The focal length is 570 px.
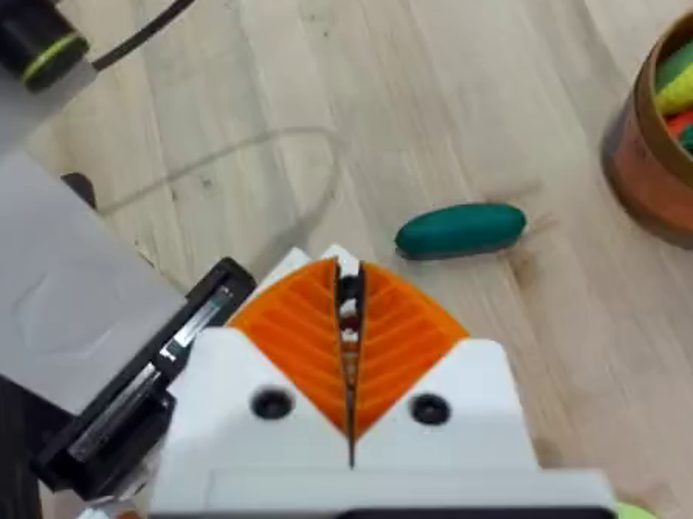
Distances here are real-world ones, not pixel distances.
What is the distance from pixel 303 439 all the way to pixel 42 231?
10.9 centimetres

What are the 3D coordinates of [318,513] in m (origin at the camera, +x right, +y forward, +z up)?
(-0.005, 0.093, -0.042)

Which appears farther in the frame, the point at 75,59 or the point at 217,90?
the point at 217,90

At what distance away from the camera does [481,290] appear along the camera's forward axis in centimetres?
41.4

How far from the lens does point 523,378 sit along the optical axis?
1.296 ft

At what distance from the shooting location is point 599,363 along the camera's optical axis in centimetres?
39.6

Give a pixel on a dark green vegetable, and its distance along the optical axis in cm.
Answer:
(461,230), 39.6 cm

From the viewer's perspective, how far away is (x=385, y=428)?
0.370ft

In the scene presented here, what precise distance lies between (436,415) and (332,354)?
1.13 inches

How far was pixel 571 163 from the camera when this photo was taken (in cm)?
43.8

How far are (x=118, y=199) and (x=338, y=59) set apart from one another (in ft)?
0.70

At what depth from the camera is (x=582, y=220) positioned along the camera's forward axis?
0.42 meters

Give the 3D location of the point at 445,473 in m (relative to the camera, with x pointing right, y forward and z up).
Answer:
(0.018, 0.101, -0.038)

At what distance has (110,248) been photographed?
184mm

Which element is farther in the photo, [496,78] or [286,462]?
[496,78]

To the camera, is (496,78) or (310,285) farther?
(496,78)

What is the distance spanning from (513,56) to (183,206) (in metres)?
0.29

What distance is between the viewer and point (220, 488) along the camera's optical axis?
95 mm
